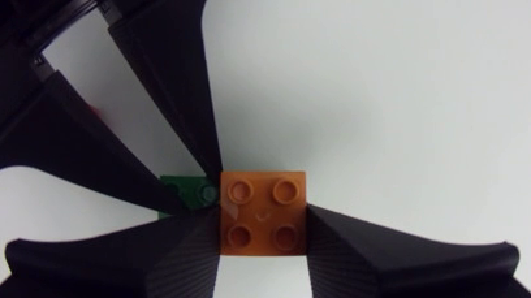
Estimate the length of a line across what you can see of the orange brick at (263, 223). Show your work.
True size ~ 3.1 cm
Endpoints: (263, 172), (263, 255)
Apparent size = 255 - 172 = 83 px
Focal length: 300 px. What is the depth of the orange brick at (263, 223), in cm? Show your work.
Distance from the camera = focal length * true size / apparent size = 300 * 3.1 / 83 = 11.2 cm
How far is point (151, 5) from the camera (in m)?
0.066
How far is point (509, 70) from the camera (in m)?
0.173
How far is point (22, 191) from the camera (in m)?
0.143
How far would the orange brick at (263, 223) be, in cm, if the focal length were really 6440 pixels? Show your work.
Distance from the camera = focal length * true size / apparent size = 6440 * 3.1 / 83 = 240.5 cm
